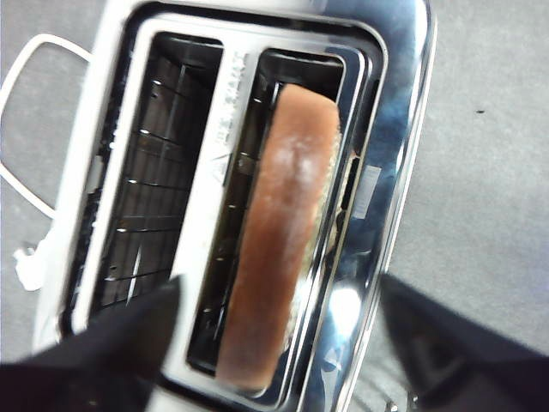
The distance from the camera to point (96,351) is 6.8 centimetres.
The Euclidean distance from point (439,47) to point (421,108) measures 20.3 centimetres.
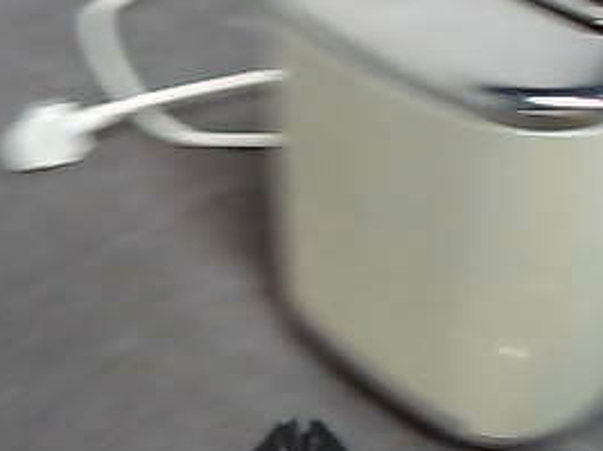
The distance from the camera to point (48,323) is 47.4 centimetres.
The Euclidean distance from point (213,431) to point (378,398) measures 7.1 centimetres.
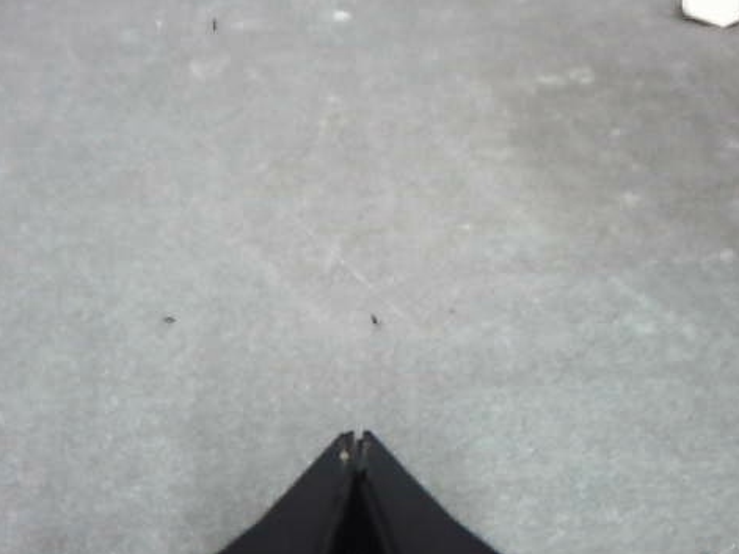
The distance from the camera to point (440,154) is 33.3 centimetres.
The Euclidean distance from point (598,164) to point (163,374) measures 21.5 centimetres.
